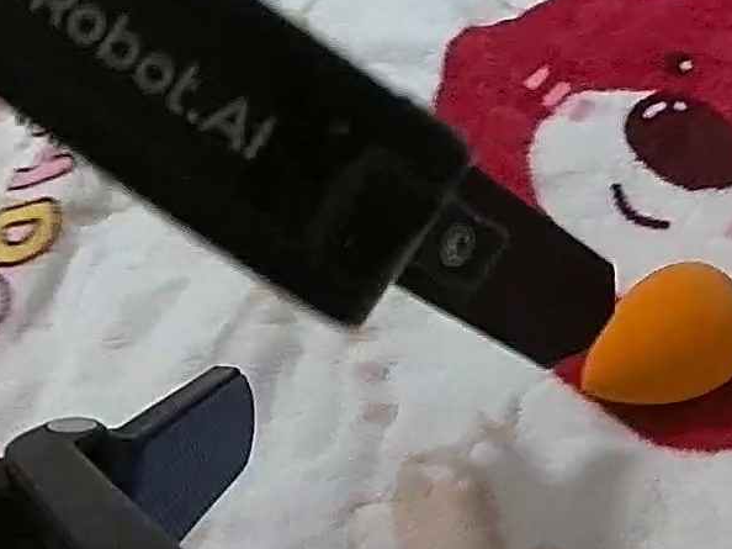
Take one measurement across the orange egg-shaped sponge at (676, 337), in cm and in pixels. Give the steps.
Actual size: about 4.6 cm
Opposite edges: (637, 405), (717, 269)
Size in pixels = sqrt((717 - 637)^2 + (405 - 269)^2) = 158 px
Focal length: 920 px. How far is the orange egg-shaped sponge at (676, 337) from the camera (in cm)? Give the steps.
Depth = focal length * actual size / size in pixels = 920 * 4.6 / 158 = 26.8 cm
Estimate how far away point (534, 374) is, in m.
0.28
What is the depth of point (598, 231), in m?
0.32
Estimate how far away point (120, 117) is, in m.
0.07
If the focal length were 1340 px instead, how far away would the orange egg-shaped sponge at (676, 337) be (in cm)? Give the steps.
Depth = focal length * actual size / size in pixels = 1340 * 4.6 / 158 = 39.0 cm
